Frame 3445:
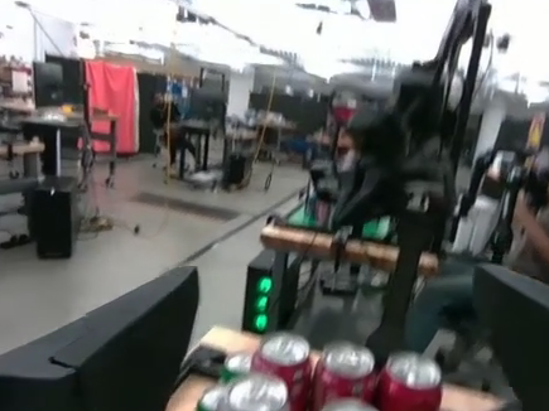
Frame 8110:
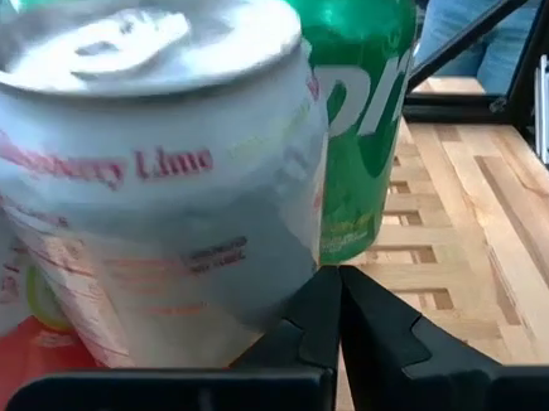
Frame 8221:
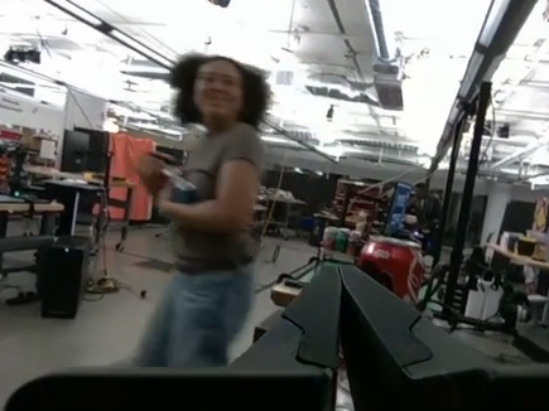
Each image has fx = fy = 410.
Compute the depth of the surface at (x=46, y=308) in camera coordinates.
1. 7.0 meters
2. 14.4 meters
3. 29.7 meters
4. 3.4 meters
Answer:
4
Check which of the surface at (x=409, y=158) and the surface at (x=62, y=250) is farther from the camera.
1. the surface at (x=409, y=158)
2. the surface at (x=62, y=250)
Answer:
1
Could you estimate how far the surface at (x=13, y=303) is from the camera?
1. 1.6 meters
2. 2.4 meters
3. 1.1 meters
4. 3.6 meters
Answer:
4
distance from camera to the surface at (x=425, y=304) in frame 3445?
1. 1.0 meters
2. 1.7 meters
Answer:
2
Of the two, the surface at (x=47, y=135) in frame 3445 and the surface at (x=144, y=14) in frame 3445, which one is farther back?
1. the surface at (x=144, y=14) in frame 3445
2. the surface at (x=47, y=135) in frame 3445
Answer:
1
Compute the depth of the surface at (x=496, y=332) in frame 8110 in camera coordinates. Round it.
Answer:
0.3 meters
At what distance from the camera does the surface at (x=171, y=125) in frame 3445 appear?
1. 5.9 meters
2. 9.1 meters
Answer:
1
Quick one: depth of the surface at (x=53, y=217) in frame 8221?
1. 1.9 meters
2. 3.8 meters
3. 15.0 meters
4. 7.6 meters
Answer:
2
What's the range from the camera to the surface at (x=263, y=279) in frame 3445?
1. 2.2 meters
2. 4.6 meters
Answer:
1
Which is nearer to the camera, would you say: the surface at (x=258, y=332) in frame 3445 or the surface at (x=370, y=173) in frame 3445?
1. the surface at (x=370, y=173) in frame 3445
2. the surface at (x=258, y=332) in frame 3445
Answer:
1
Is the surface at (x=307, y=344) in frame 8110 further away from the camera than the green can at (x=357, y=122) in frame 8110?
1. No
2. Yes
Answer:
1
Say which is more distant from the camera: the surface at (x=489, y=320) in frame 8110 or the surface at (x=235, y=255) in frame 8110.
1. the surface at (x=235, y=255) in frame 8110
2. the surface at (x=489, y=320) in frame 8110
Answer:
2
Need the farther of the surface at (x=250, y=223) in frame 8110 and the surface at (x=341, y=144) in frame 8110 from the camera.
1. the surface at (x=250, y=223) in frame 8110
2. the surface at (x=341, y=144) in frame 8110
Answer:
2
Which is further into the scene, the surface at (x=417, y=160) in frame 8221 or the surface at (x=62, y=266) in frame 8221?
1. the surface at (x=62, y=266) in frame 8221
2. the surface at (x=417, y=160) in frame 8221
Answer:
2
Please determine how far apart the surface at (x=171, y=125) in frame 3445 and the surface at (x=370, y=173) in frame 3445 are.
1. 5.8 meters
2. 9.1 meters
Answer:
1
